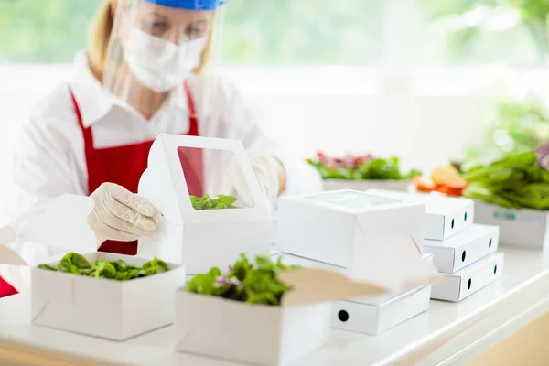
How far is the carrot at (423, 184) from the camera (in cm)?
257.9
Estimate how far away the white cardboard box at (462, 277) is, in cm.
174.4
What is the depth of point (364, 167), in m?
2.63
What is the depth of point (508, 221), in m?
2.19
